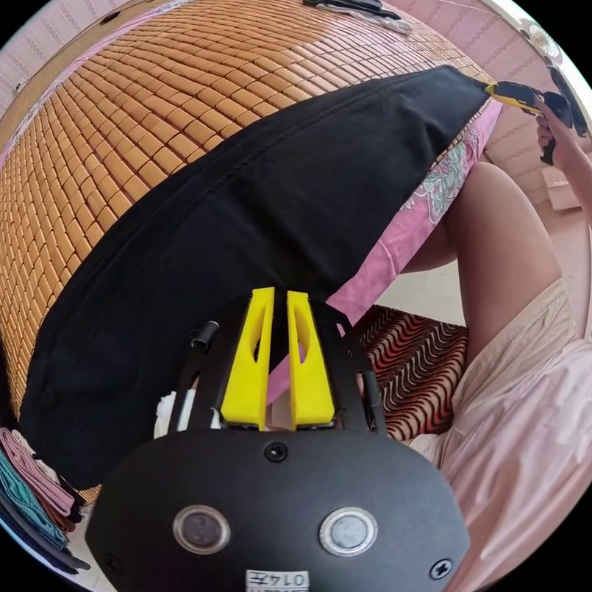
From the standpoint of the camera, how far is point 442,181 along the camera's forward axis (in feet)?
0.720

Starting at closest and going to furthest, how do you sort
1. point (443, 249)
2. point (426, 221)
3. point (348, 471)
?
point (348, 471), point (426, 221), point (443, 249)

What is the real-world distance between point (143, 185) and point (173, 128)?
82mm

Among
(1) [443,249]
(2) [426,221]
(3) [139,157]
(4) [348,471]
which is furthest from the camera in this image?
(1) [443,249]

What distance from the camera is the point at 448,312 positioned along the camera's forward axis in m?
0.846

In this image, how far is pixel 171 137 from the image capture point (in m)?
0.168

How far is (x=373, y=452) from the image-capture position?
46mm

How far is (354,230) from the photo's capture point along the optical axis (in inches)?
7.41

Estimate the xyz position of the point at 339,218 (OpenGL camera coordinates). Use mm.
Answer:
(41, 72, -182)

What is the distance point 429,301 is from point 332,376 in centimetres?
97.8

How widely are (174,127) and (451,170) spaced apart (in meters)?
0.380

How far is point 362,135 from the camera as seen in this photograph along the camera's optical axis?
178 mm

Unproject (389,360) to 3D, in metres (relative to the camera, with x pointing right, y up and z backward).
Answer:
(0.175, -0.121, -0.356)

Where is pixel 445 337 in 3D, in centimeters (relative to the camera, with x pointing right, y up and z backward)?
(24.5, -6.8, -28.6)

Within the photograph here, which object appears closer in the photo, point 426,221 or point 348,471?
point 348,471

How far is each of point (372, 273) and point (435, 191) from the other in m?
0.154

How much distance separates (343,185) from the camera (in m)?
0.179

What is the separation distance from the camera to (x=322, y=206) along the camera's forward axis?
0.176 m

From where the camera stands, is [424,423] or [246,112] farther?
[424,423]

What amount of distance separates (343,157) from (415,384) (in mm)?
321

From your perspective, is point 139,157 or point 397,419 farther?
point 397,419

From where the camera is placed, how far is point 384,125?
0.601 feet

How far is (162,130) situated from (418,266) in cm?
57.2
